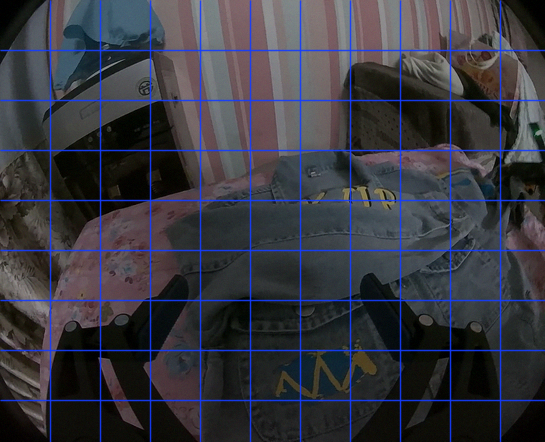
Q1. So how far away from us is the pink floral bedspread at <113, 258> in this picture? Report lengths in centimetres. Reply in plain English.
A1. Approximately 25.5 centimeters.

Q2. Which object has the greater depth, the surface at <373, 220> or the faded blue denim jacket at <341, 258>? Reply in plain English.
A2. That's the surface at <373, 220>.

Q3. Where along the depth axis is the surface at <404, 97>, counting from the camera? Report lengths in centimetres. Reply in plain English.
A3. 46.8 centimeters.

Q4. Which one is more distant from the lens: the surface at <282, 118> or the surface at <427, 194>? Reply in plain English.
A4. The surface at <282, 118>, I'd say.

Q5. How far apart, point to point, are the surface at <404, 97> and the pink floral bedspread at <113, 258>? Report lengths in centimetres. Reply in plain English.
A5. Around 80.8 centimeters, point to point.

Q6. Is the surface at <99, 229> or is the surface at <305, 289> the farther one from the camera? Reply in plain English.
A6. The surface at <99, 229> sits farther back.

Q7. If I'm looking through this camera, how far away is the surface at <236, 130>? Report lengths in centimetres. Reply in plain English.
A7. About 74.7 centimeters.

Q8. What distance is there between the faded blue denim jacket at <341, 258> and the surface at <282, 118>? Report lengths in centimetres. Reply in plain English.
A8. Best guess: 72.3 centimeters.

